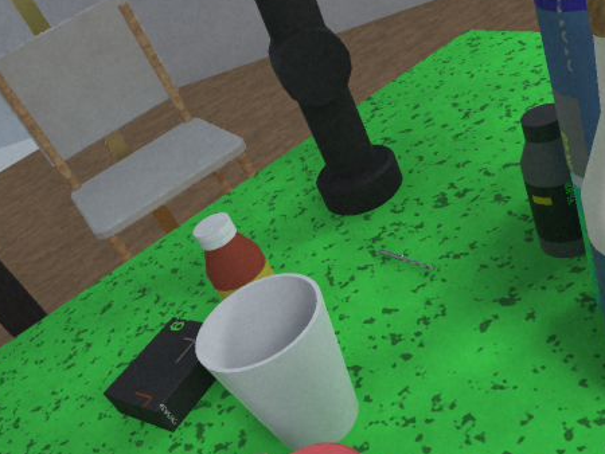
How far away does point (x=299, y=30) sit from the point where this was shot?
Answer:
56.1 cm
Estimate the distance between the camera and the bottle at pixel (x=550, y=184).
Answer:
43.4 cm
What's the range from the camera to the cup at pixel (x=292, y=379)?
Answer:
36.8 cm
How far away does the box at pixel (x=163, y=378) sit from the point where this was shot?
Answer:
50.6 cm
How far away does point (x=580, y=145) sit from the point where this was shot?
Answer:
33.1 cm
